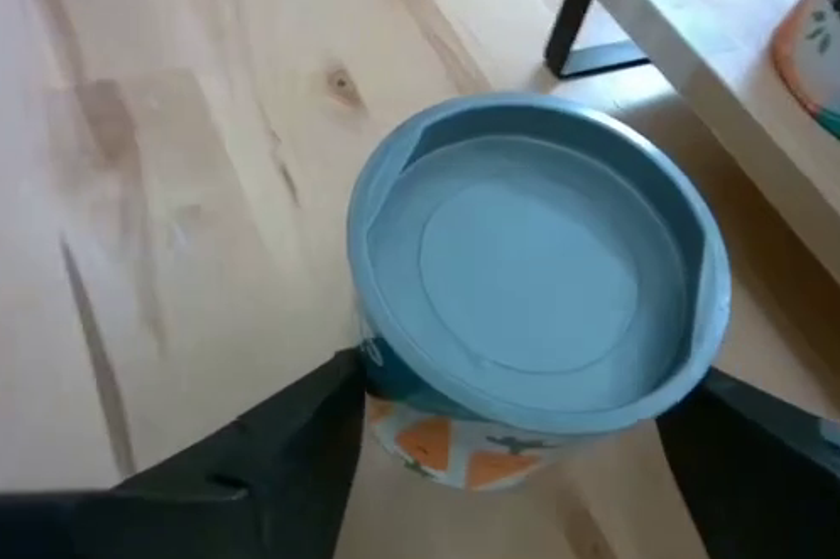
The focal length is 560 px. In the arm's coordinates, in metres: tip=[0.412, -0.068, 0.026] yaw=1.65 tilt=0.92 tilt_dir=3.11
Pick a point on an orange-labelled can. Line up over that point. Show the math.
Orange-labelled can: pixel (534, 308)
Where the gripper would land: (523, 385)
Gap right in the picture ~ -0.004 m
Gap up in the picture ~ 0.002 m
Picture right, in the arm's axes = (cos(yaw), sin(yaw)) = (cos(1.65), sin(1.65)) = (-0.079, 0.997)
Picture up, in the arm's axes = (-sin(yaw), cos(yaw)) = (-0.997, -0.079)
Move = gap right * picture right + gap up * picture up = -0.004 * (-0.079, 0.997) + 0.002 * (-0.997, -0.079) = (-0.002, -0.004) m
Target = tip + move = (0.412, -0.068) + (-0.002, -0.004) = (0.410, -0.072) m
Length of the move = sqrt((-0.002)**2 + (-0.004)**2) = 0.004 m
Lined up before moving (within 0.02 m)? 0.004 < 0.02, so yes
